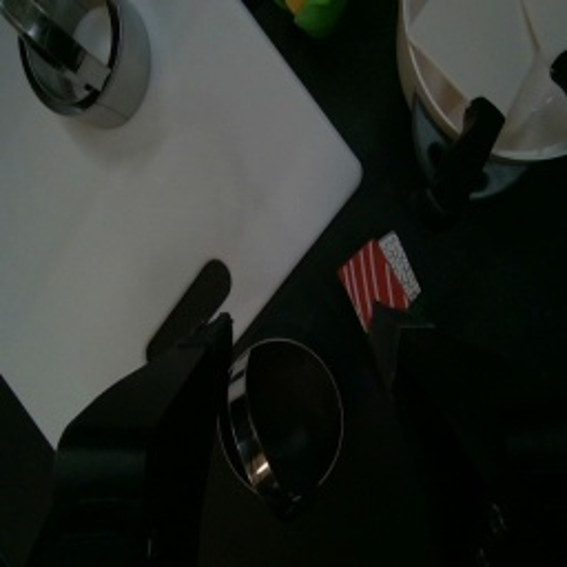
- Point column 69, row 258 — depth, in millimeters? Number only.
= 246
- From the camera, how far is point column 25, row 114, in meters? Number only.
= 0.244
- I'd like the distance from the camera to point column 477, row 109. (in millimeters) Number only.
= 141
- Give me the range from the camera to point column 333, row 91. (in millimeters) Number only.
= 214
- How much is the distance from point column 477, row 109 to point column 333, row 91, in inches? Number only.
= 3.7
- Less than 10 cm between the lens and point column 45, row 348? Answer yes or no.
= no
